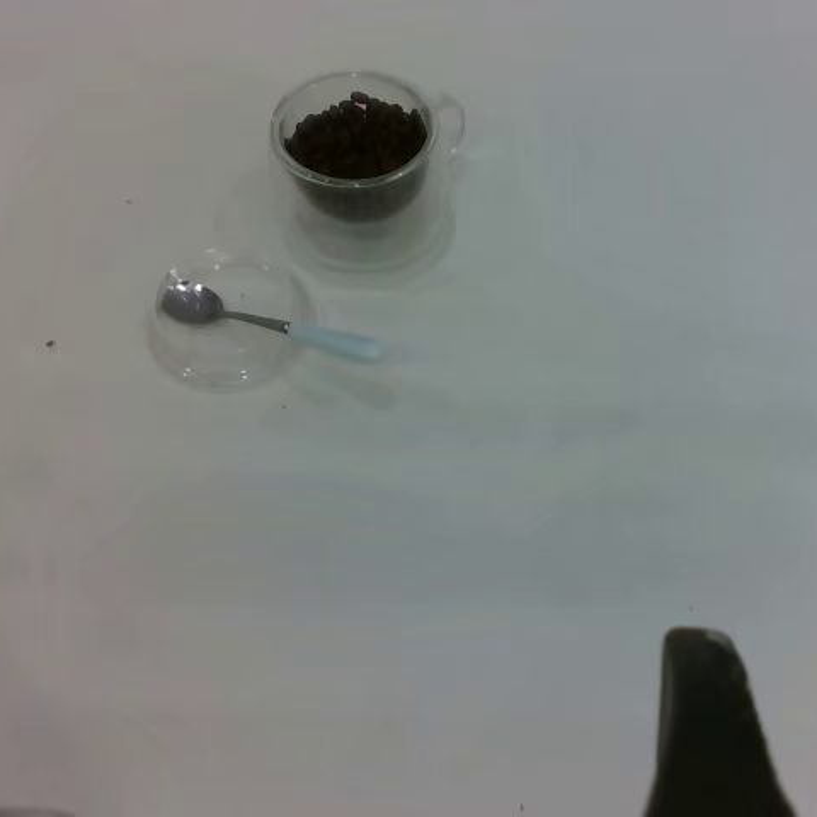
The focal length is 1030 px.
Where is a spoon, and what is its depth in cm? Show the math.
Position in the image: (188, 302)
Opposite edges: (162, 296), (382, 351)
Size in the image = sqrt((382 - 162)**2 + (351 - 296)**2) = 227 px
Actual size ~ 12.5 cm
Depth = focal length * actual size / size in the image = 1030 * 12.5 / 227 = 56.7 cm
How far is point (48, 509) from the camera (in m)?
0.506
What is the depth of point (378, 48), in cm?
69.0
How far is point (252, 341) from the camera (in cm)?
56.2
